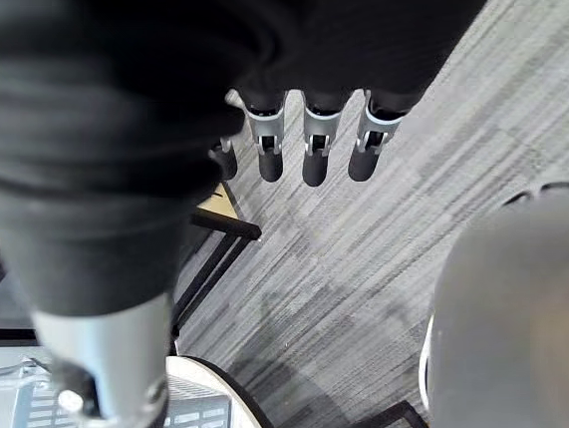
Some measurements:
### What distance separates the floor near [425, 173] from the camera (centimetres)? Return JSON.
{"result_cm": 69.2}

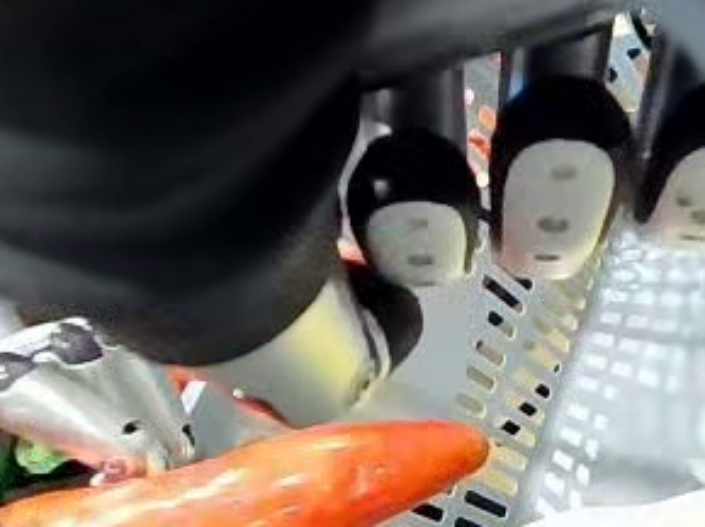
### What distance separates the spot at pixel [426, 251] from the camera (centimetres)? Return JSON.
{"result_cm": 11.1}

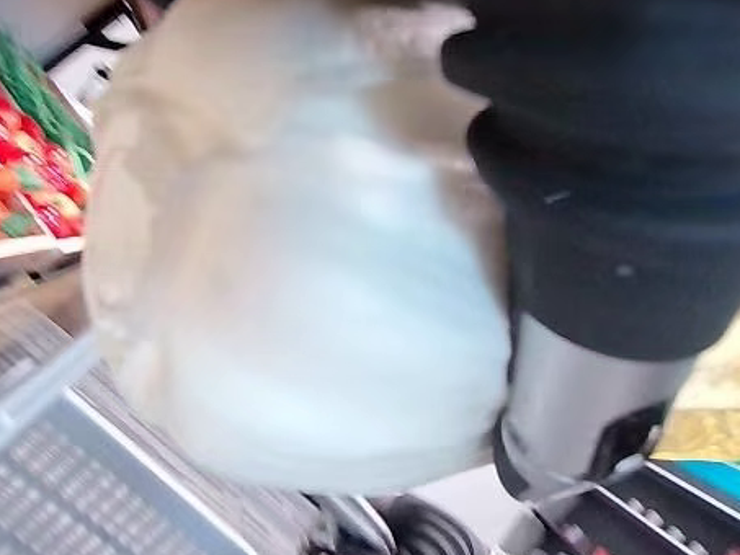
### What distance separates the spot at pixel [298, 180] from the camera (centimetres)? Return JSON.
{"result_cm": 8.1}

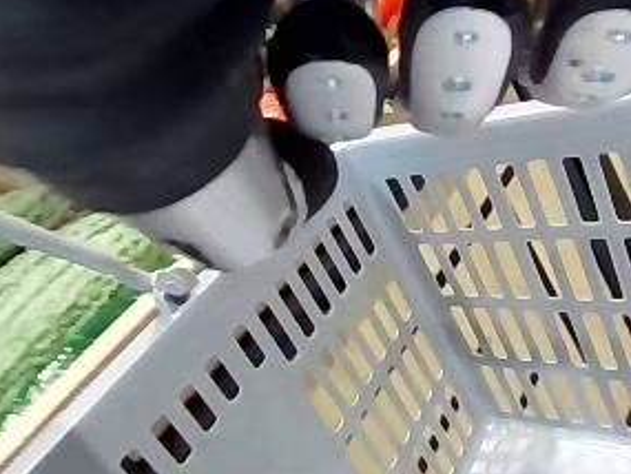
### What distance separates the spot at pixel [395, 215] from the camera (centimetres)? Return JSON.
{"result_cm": 32.1}

